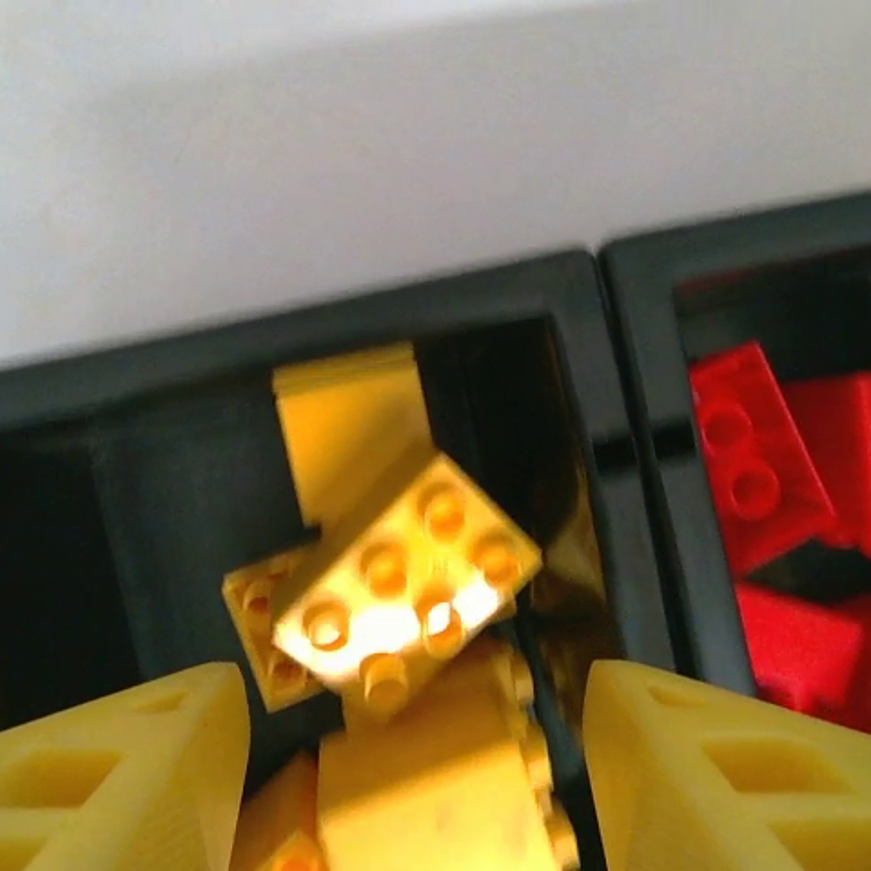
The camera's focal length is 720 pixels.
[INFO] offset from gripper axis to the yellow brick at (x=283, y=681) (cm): left 2.9 / down 4.6
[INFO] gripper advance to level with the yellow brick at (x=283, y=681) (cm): 4.9
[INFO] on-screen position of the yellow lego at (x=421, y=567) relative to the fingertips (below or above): above
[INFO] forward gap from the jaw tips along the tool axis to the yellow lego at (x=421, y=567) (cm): 4.6
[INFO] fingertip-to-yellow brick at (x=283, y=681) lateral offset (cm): left 2.9
